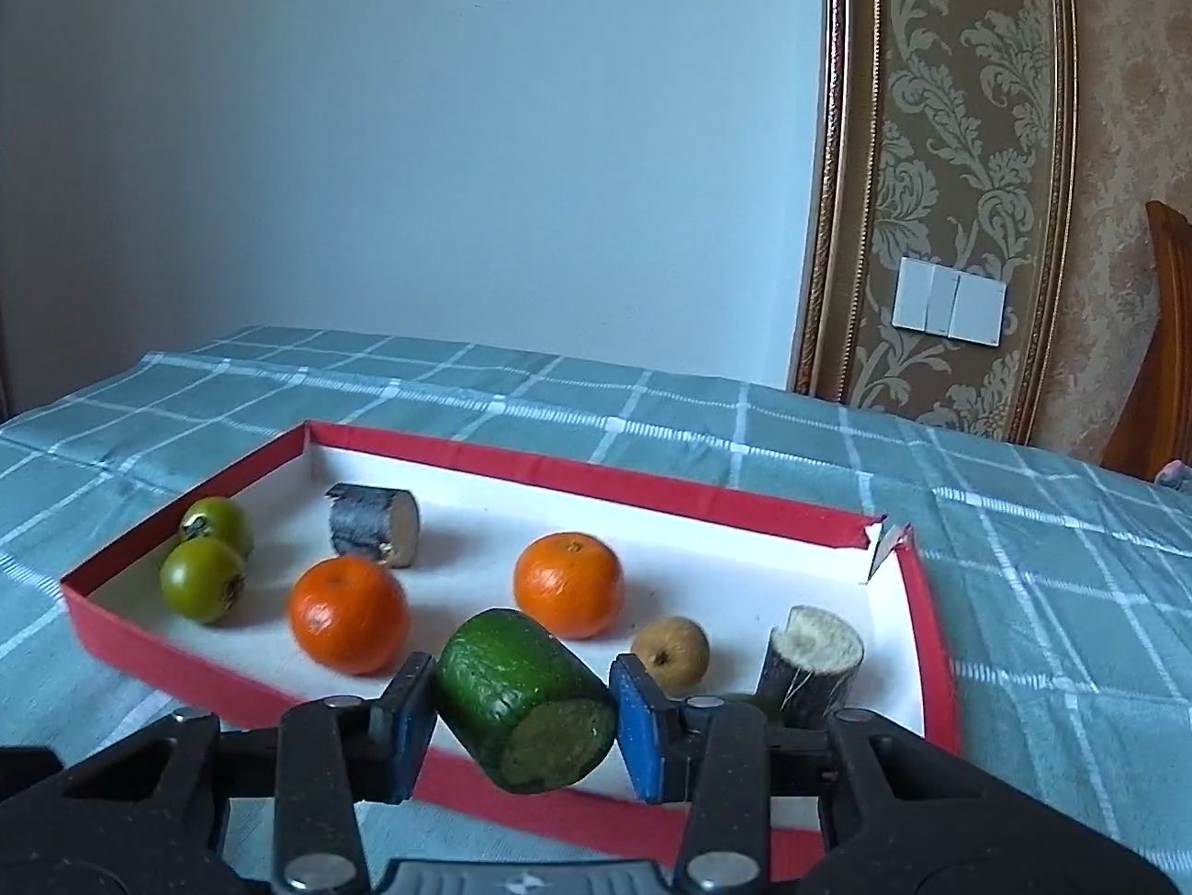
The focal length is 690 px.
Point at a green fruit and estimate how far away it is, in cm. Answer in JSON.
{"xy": [532, 716], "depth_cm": 11.9}
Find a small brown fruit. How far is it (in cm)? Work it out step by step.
Pixel: (669, 645)
Edges: (651, 621), (699, 681)
Apparent size = √((699 − 651)² + (681 − 621)²) = 77 px
True size ≈ 2.7 cm
Depth = focal length × true size ÷ apparent size = 690 × 2.7 ÷ 77 = 24.2 cm
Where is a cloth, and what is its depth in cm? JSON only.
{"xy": [1098, 604], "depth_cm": 29.7}
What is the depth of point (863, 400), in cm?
80.0
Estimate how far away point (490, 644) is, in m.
0.130
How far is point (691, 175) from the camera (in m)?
0.774
